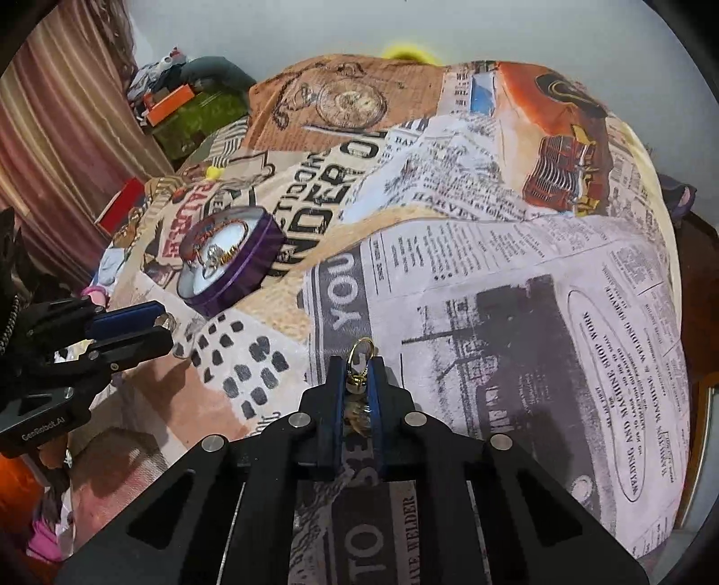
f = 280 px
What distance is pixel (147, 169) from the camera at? 129.5 cm
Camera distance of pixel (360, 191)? 23.2 cm
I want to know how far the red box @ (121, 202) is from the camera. 85.4 cm
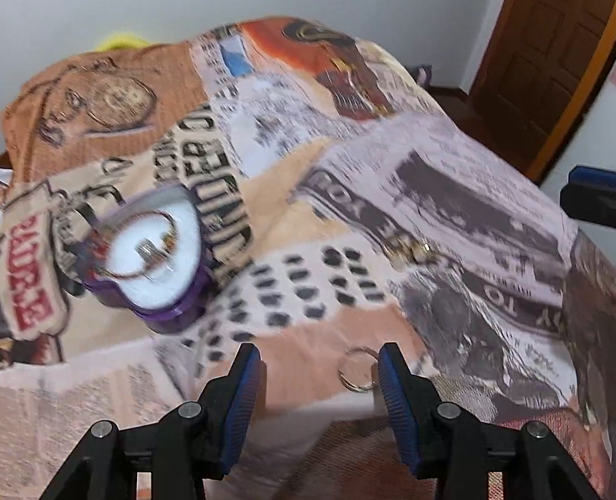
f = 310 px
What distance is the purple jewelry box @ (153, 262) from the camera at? 18.2 cm
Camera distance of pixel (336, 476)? 9.8 cm
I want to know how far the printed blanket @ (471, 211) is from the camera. 24.1 cm
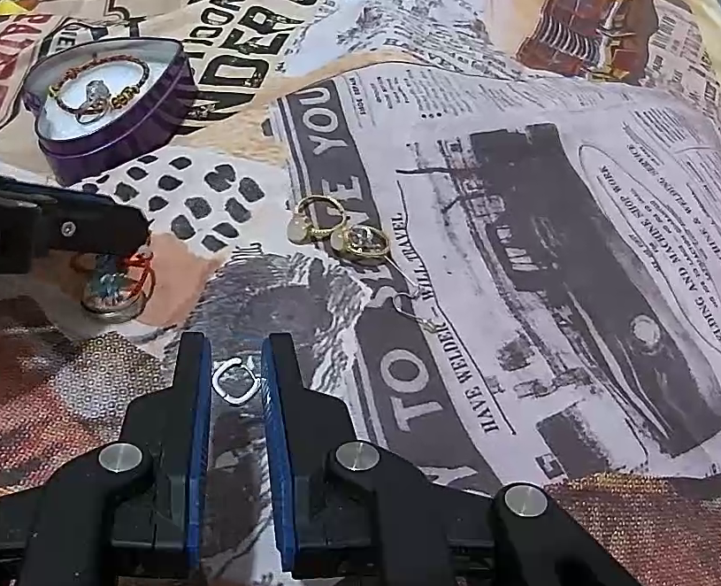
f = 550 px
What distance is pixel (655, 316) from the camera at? 19.9 cm
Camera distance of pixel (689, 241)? 22.4 cm
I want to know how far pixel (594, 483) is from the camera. 14.1 cm
